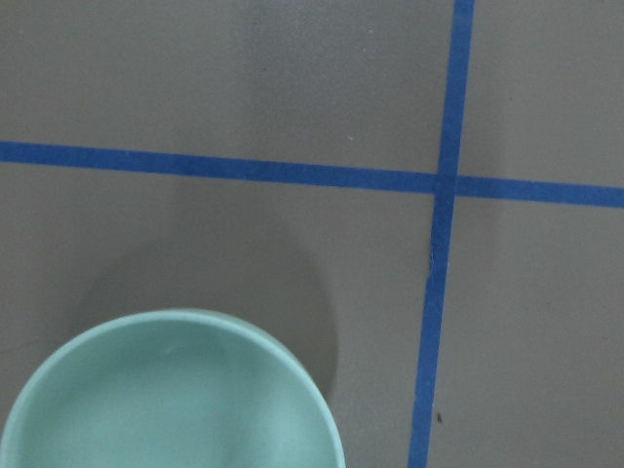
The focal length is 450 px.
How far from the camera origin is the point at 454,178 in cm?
22.5

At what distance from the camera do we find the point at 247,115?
22.0cm

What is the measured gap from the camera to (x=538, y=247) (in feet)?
0.751

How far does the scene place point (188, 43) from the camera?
0.217m

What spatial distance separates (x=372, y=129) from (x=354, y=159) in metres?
0.017

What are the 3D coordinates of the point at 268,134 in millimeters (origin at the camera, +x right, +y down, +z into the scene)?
(-21, -48, 221)

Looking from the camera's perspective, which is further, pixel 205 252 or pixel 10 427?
pixel 205 252

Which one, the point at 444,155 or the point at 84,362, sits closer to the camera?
the point at 84,362

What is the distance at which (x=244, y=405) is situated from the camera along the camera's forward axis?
0.224 metres

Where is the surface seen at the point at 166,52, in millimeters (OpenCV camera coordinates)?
(-71, -87, 217)

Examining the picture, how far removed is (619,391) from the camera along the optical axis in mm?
237

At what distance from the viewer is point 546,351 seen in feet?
0.767

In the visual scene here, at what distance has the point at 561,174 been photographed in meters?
0.226

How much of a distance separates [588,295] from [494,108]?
4.25 inches

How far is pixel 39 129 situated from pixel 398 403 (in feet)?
0.743

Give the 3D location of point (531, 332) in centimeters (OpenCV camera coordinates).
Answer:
(11.4, 5.2, 23.3)

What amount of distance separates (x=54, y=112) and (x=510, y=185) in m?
0.228

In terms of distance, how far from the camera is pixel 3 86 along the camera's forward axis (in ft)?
0.711

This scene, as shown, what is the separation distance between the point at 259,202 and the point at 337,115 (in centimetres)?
5.8

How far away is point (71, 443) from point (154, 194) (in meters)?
0.119

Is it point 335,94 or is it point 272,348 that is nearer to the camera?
point 272,348
